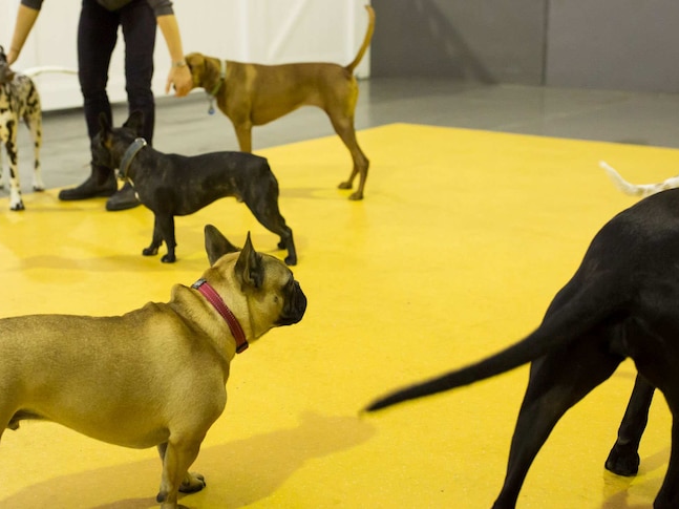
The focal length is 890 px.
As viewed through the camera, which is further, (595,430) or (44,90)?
(44,90)

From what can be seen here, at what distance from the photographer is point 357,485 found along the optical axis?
2.44m

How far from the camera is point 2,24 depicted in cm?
890

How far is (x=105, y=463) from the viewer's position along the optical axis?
2550 mm

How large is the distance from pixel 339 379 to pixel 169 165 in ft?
5.59

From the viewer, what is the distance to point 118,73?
32.6ft

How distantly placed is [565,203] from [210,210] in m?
2.21

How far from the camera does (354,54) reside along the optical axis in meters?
13.6

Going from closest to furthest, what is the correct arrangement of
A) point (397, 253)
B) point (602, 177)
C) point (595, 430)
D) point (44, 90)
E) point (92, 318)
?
point (92, 318) < point (595, 430) < point (397, 253) < point (602, 177) < point (44, 90)

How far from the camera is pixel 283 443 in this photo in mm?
2674

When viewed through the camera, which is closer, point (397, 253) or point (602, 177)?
point (397, 253)

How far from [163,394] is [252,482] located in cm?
47

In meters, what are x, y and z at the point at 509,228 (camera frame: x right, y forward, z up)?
(0.96, 5.01, 0.15)

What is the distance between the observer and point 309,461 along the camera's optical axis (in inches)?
101

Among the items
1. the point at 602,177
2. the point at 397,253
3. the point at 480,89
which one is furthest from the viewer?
the point at 480,89

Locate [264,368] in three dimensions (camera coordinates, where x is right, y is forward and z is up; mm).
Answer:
(-264, 3168, -405)

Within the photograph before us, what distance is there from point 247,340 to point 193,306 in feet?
0.54

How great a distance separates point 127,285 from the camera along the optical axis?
4.05m

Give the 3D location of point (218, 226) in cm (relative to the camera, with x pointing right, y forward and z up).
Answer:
(-69, 512, 16)

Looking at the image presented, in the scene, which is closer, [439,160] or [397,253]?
[397,253]

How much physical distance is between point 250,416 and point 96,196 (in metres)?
3.30

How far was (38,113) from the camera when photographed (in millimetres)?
5863

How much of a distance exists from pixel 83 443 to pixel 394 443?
0.92m
